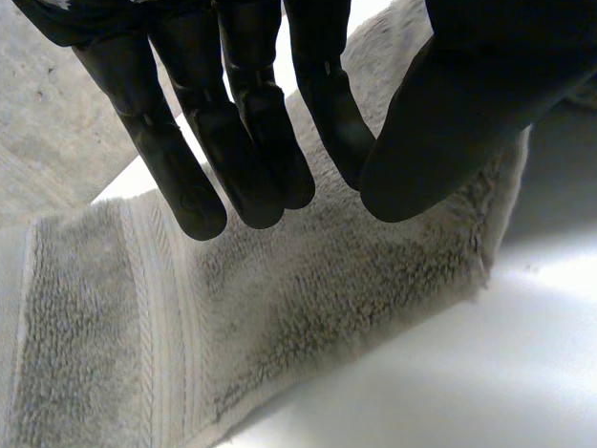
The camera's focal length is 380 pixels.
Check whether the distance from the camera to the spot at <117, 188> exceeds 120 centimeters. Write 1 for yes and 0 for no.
0
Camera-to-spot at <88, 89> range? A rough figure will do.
about 59 centimeters
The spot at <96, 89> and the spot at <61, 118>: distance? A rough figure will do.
about 8 centimeters
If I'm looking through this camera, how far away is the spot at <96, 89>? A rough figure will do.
about 59 centimeters
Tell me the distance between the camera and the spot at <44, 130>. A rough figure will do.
about 54 centimeters
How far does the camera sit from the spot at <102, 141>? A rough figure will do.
about 60 centimeters
